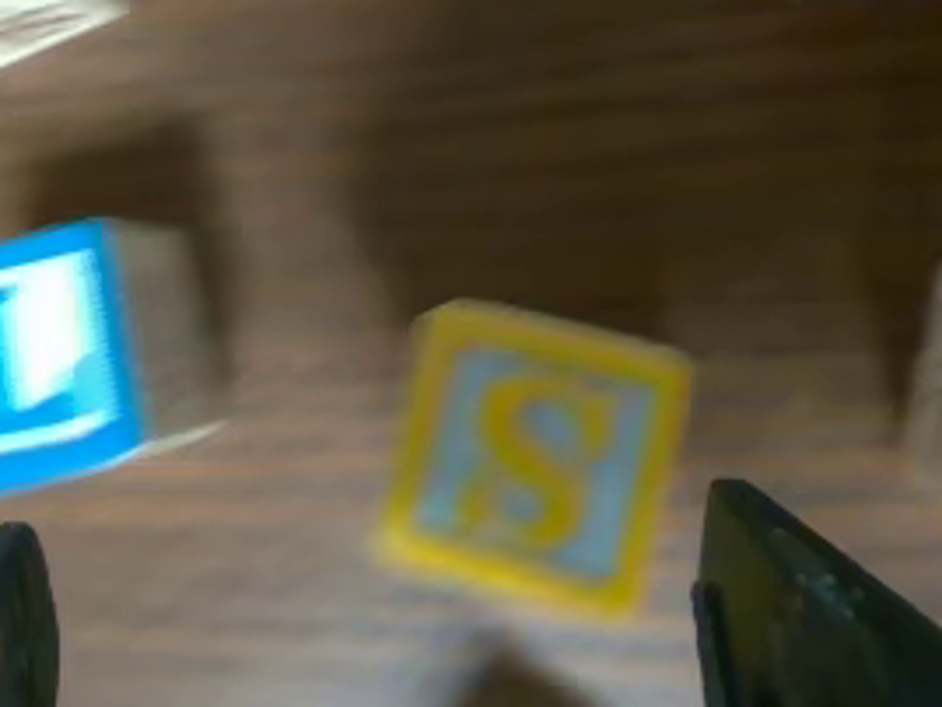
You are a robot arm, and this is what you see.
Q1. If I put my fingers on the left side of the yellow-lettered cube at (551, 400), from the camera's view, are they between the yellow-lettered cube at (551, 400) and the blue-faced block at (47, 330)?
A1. yes

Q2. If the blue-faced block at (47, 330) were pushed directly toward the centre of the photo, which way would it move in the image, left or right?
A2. right

